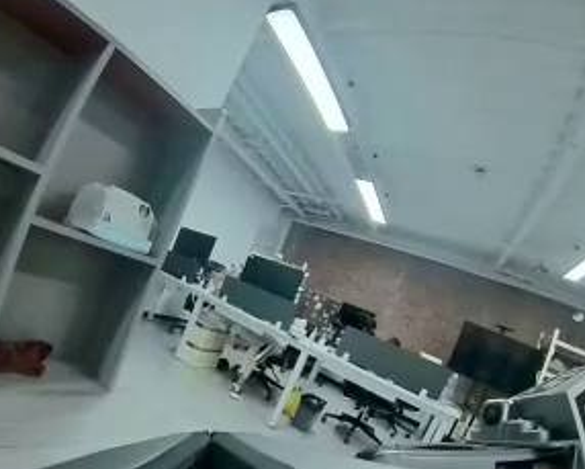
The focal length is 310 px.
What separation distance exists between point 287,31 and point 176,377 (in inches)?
109.17

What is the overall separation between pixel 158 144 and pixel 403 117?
2.74m

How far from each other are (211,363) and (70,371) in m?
2.94

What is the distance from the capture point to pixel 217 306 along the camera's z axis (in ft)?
9.10

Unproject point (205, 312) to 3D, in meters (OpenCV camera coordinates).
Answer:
(-0.930, 0.848, 3.176)

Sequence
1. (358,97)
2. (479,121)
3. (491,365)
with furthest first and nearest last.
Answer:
1. (491,365)
2. (358,97)
3. (479,121)

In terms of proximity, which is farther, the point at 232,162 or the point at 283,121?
the point at 232,162

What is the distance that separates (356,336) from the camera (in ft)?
7.68

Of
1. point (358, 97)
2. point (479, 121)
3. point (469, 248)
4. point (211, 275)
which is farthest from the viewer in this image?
point (469, 248)

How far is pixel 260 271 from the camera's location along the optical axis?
2.93 metres

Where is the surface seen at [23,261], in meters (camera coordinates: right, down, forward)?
(-0.461, 0.036, 0.403)

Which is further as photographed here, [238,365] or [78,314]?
[238,365]

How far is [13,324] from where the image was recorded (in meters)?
0.39

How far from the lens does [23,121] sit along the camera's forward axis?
0.36 m

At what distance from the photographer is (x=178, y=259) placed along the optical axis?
3.25 meters

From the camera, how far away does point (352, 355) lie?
90.21 inches

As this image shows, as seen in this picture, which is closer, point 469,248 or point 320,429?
point 320,429

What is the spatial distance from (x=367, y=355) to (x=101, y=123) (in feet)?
7.53

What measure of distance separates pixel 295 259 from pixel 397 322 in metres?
2.09

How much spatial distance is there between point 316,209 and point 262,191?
97.8cm

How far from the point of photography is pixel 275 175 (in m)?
4.80

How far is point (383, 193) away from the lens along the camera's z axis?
175.30 inches

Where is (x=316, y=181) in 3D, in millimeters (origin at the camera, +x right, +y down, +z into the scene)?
(358, -793, 4691)
